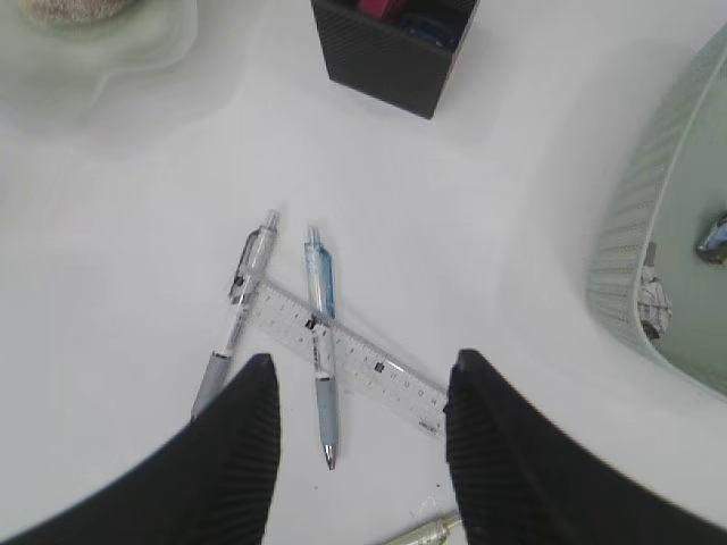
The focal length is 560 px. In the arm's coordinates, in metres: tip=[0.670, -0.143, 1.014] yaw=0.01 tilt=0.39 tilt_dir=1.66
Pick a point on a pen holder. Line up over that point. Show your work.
Pen holder: pixel (377, 57)
Going straight down, the gripper lands at: (365, 275)
Offset right in the image ≈ 0.006 m
Offset up in the image ≈ 0.116 m
Image right, in the arm's axes = (cos(yaw), sin(yaw)) = (cos(0.01), sin(0.01)) = (1.000, 0.010)
Image up, in the arm's axes = (-sin(yaw), cos(yaw)) = (-0.010, 1.000)
Move = offset right × image right + offset up × image up = 0.006 × (1.000, 0.010) + 0.116 × (-0.010, 1.000) = (0.005, 0.116) m
Goal = tip + move = (0.670, -0.143) + (0.005, 0.116) = (0.675, -0.027) m
Length of the move = √(0.005² + 0.116²) = 0.116 m
Already lined up (within 0.02 m)? 0.116 ≥ 0.02, so no
